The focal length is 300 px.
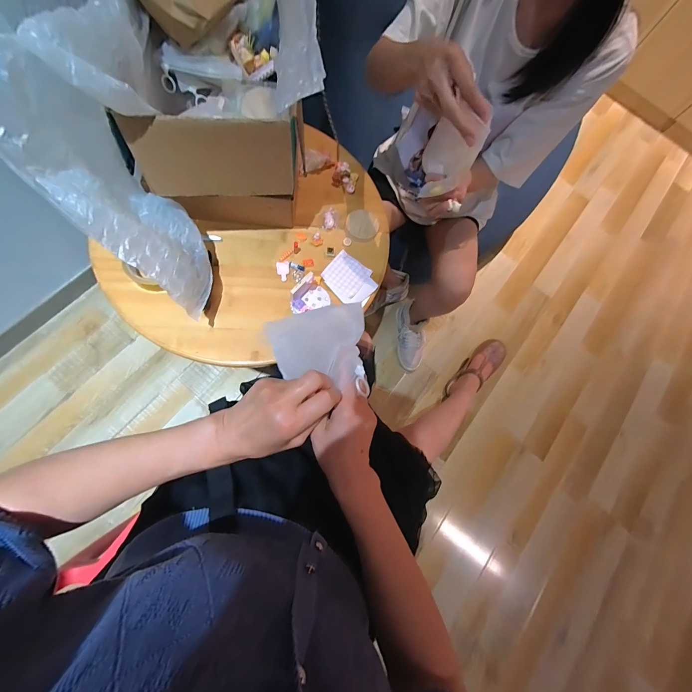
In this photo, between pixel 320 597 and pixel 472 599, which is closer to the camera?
pixel 320 597

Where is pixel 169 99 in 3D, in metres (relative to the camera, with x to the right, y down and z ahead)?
(-0.306, -0.426, 0.520)

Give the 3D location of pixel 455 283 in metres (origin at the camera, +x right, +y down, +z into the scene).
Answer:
(0.244, -0.138, 0.668)

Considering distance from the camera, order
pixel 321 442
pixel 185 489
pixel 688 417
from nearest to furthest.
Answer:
1. pixel 321 442
2. pixel 185 489
3. pixel 688 417

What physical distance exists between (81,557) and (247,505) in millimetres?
454

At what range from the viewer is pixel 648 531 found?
1036mm

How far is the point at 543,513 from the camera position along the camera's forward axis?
40.87 inches

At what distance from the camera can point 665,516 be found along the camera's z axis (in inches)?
40.95

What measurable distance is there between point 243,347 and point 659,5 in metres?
2.084

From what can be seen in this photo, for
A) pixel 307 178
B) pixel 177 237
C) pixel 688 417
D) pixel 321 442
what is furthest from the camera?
pixel 688 417

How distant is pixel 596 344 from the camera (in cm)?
117.9

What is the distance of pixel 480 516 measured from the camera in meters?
1.017

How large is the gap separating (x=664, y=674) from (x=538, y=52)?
5.547 ft

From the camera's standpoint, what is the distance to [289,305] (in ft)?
1.868

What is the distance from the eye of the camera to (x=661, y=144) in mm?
1426

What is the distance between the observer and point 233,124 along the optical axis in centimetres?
38.9

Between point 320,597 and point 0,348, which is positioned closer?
point 320,597

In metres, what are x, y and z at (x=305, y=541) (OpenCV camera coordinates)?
(-0.049, 0.234, 0.360)

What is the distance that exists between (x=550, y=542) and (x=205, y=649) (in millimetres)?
1225

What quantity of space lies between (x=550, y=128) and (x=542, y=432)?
945 mm

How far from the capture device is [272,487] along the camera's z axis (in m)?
0.399

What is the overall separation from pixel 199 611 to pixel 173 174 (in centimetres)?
50.6

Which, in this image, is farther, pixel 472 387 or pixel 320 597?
pixel 472 387
